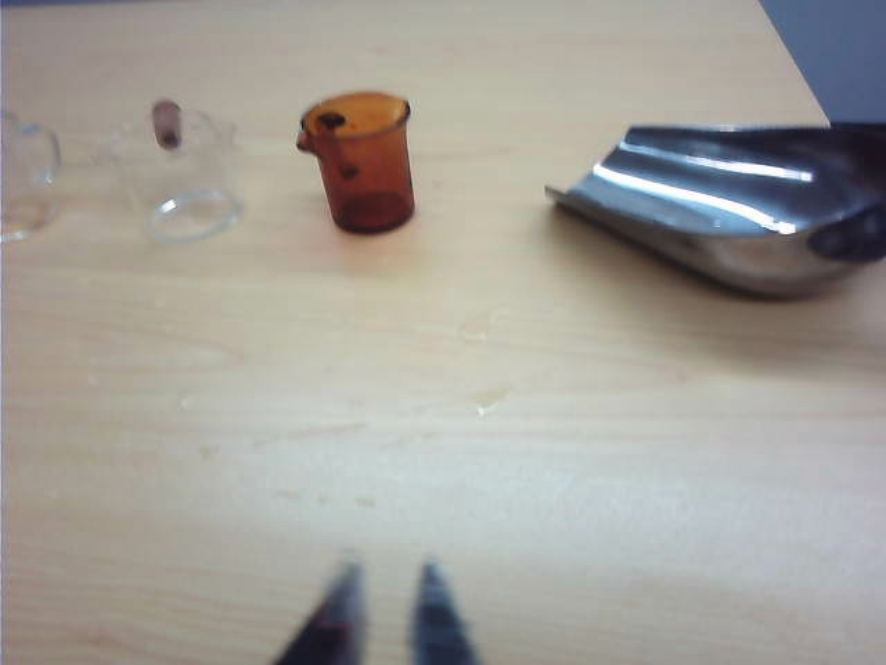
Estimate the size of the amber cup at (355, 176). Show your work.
Physical span ≈ 7.8 cm
Opposite edges: (353, 93), (357, 232)
Span in pixels = √((357 − 353)² + (232 − 93)²) = 139 px
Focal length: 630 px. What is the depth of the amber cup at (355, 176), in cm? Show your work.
Distance = focal length × physical span ÷ span in pixels = 630 × 7.8 ÷ 139 = 35.4 cm
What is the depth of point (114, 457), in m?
0.261
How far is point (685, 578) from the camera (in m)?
0.207
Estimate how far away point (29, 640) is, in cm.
20.8
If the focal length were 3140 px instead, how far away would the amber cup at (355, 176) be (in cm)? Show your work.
Distance = focal length × physical span ÷ span in pixels = 3140 × 7.8 ÷ 139 = 176.2 cm
